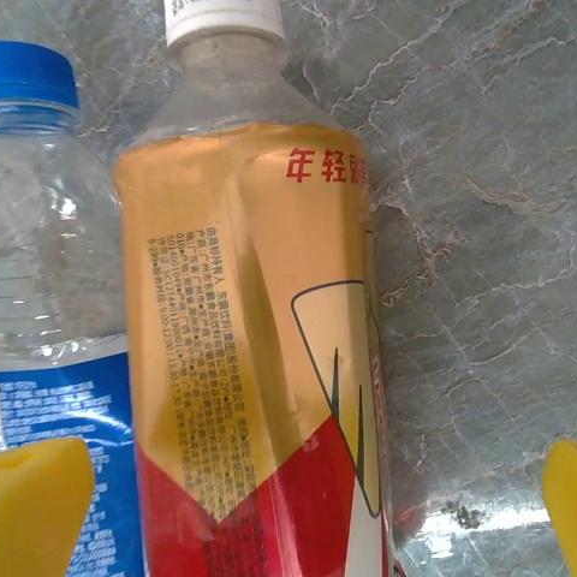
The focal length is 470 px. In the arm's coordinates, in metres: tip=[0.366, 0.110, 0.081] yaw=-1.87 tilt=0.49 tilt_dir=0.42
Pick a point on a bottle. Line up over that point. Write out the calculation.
Bottle: at (29, 287)
Going straight down, the gripper lands at: (320, 458)
Error right in the image ≈ -0.089 m
Error up in the image ≈ 0.031 m
Image right, in the arm's axes = (cos(yaw), sin(yaw)) = (cos(-1.87), sin(-1.87)) = (-0.295, -0.956)
Image up, in the arm's axes = (-sin(yaw), cos(yaw)) = (0.956, -0.295)
Move = error right × image right + error up × image up = -0.089 × (-0.295, -0.956) + 0.031 × (0.956, -0.295) = (0.056, 0.076) m
Target = tip + move = (0.366, 0.110) + (0.056, 0.076) = (0.422, 0.186) m
Length of the move = √(0.056² + 0.076²) = 0.094 m
Already lined up (within 0.02 m)? 0.094 ≥ 0.02, so no
